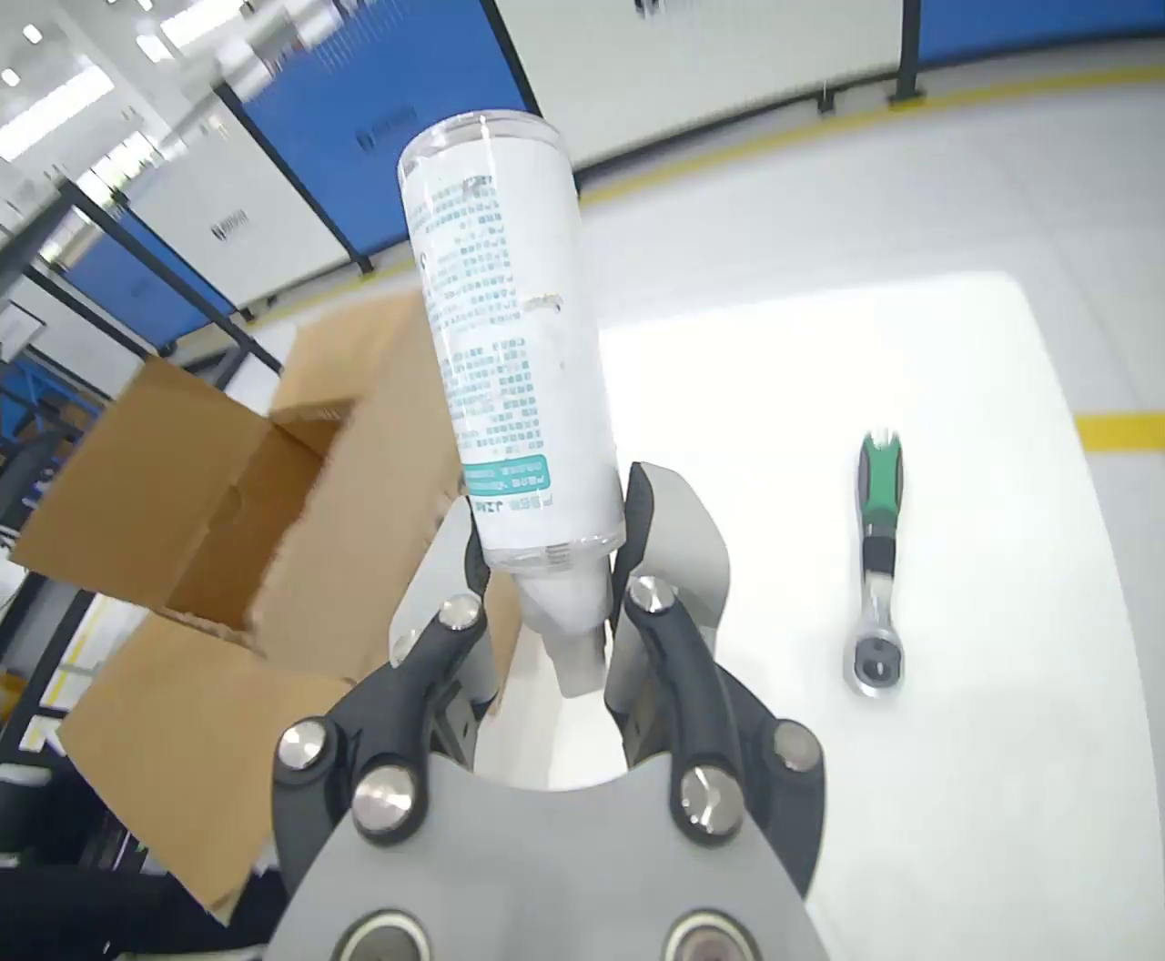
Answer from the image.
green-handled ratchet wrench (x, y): (878, 565)
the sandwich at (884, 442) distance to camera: not in the image
